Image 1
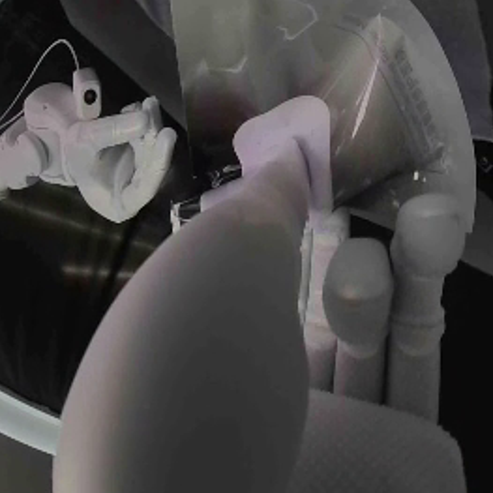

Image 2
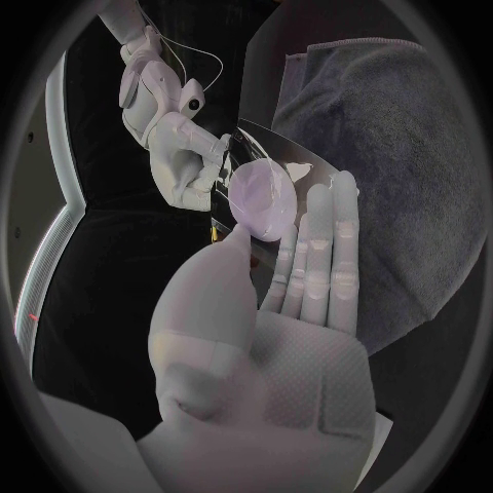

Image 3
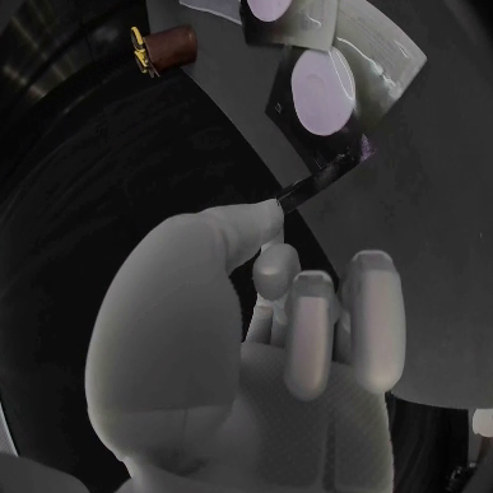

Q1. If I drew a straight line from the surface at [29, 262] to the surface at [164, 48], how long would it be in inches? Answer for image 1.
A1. 49.9

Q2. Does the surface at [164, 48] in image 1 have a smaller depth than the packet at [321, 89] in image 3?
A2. No.

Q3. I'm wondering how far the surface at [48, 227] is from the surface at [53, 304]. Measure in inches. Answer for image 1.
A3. 13.9

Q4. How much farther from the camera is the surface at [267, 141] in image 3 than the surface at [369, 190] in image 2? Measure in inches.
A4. 7.6

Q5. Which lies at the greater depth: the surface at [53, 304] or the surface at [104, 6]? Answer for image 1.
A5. surface at [53, 304]

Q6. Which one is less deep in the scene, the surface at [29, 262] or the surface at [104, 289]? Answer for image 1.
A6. surface at [29, 262]

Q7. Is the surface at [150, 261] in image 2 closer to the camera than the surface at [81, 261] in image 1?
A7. Yes.

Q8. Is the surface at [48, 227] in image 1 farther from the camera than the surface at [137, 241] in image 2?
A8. Yes.

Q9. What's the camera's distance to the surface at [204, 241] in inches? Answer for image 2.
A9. 37.7

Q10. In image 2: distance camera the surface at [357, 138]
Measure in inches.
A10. 3.5

